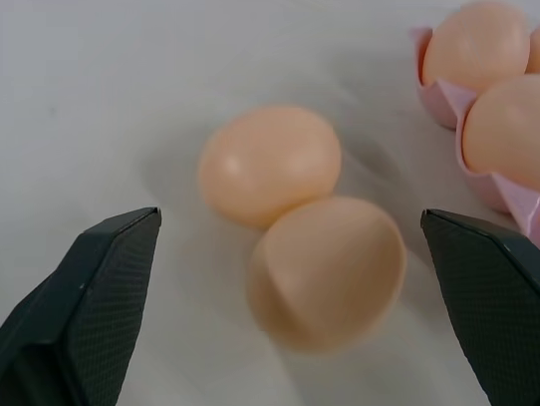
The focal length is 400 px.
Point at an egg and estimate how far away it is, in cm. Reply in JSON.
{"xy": [480, 47], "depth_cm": 15.5}
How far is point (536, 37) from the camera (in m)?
0.161
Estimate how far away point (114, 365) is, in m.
0.070
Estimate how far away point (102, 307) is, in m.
0.066
